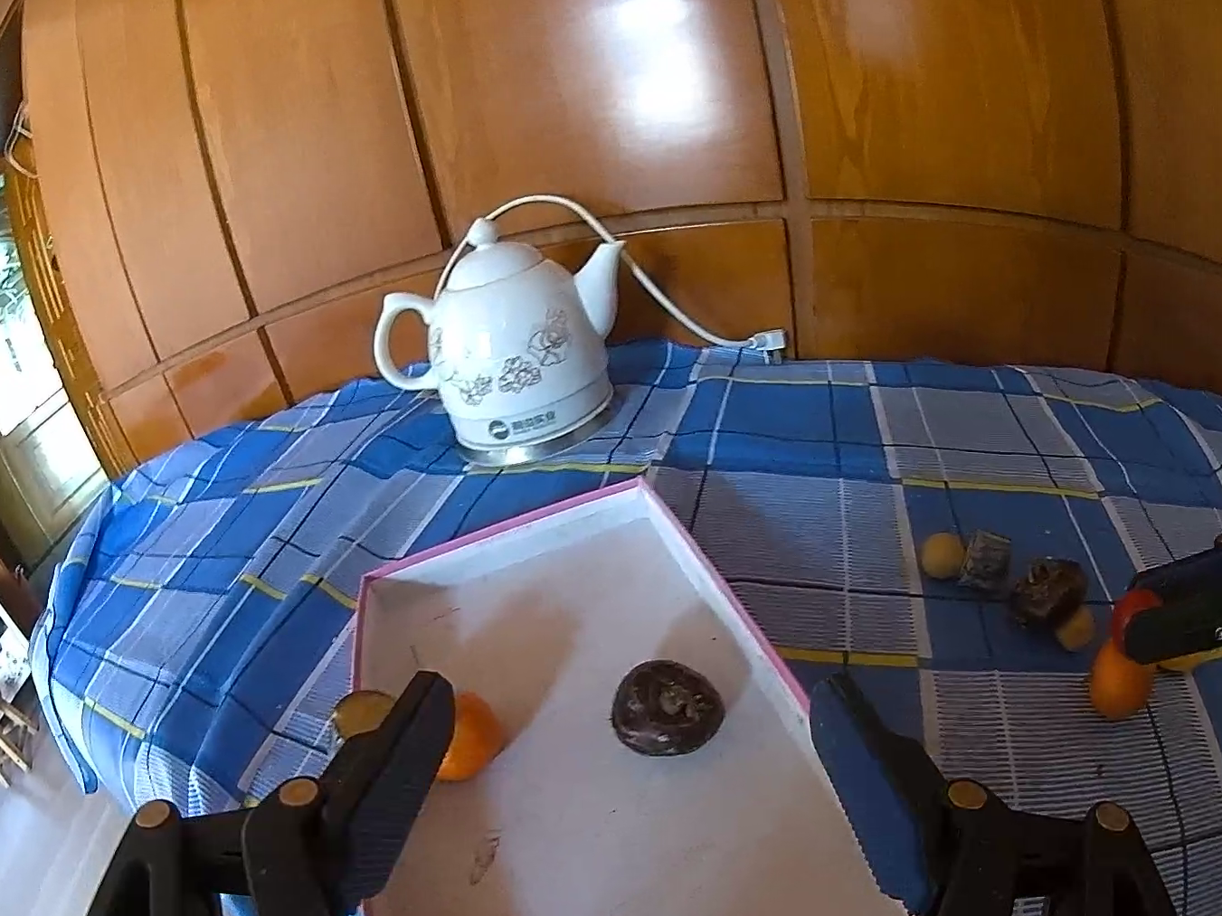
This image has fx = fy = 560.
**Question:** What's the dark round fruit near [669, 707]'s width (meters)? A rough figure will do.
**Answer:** Approximately 0.04 meters

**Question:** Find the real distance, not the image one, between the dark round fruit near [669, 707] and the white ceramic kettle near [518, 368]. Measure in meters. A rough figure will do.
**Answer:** Approximately 0.29 meters

